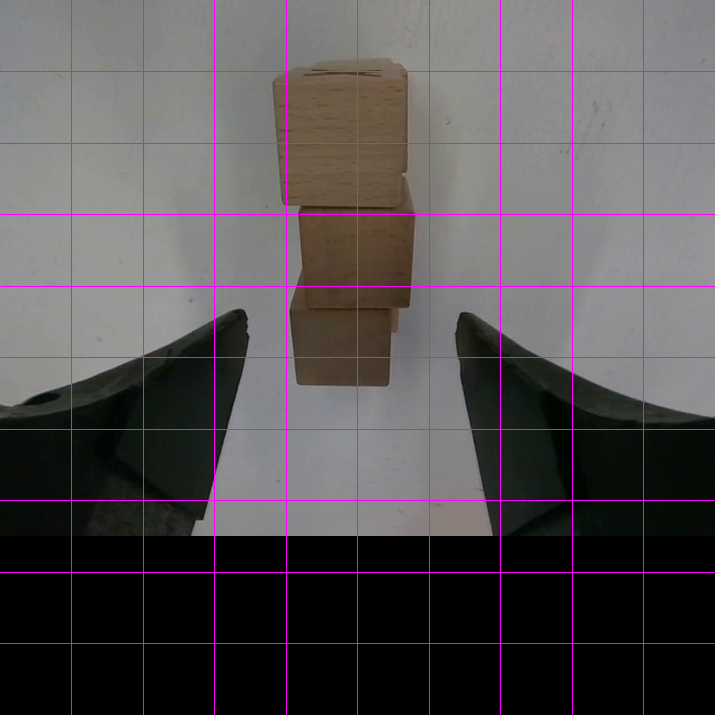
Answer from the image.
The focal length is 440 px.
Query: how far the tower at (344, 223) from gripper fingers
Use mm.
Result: 46 millimeters
